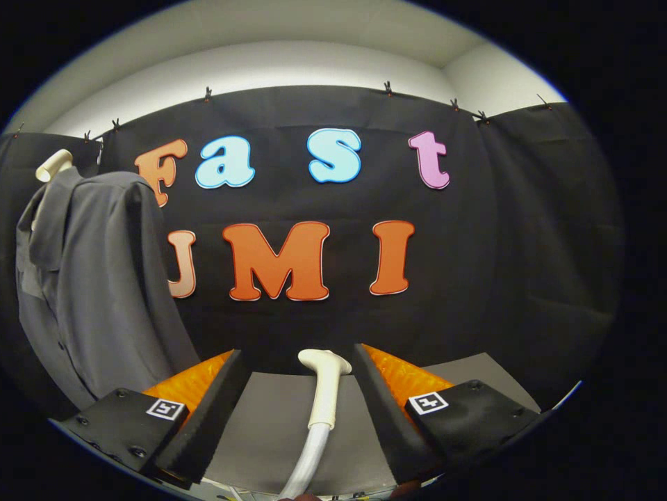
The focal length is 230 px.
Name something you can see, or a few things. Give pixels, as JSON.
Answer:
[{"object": "white hanger", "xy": [53, 166]}, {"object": "grey button shirt", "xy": [96, 292]}, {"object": "black cloth wall", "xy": [506, 278]}, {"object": "grey table", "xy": [263, 431]}]

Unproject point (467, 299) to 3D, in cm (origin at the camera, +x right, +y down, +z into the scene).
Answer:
(65.2, 25.4, 93.4)

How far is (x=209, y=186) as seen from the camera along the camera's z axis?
0.73m

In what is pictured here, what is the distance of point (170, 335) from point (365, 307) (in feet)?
2.56

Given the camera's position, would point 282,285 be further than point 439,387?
Yes

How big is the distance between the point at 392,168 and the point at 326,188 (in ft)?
0.92

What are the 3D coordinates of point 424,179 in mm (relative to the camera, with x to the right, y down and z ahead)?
(379, -327, 839)

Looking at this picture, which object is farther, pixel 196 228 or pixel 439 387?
pixel 196 228

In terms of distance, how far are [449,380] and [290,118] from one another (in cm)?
104.7

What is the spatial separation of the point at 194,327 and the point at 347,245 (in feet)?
2.42

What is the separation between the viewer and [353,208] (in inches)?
31.96

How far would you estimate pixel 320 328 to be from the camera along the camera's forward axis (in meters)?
0.85

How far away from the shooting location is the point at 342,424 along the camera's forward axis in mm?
255

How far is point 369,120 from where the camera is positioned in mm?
780

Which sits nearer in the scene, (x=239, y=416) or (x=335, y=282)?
(x=239, y=416)

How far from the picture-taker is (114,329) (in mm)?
133

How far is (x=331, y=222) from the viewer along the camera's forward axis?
0.80 metres

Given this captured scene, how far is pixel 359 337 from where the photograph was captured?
0.88m
